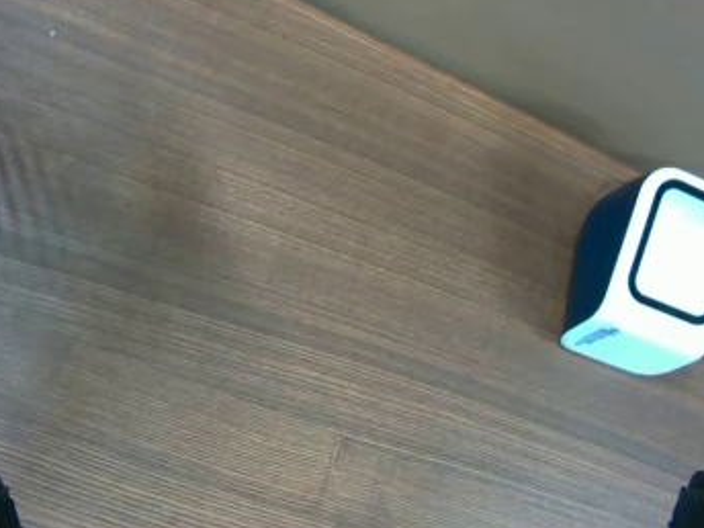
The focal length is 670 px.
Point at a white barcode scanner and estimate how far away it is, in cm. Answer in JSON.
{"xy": [664, 234], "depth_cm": 42.6}
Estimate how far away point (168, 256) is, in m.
0.401
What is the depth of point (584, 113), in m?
0.510
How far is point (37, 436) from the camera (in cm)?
35.1
